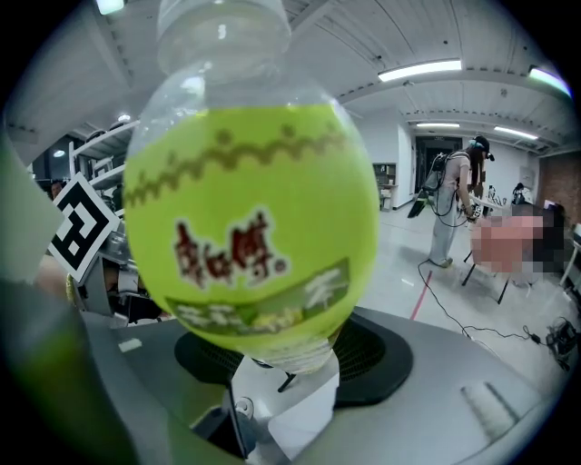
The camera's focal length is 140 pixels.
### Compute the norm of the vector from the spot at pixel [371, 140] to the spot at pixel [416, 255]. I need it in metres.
Straight line: 3.45 m.

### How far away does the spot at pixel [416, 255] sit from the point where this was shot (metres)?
Looks like 1.38 m.

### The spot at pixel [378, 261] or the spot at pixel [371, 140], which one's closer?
Should be the spot at pixel [378, 261].

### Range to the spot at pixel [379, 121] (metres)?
The camera is 2.65 m from the spot at pixel [379, 121].

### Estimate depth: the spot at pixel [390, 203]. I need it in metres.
3.13 m or so.

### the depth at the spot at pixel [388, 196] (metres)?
2.93 m, roughly.

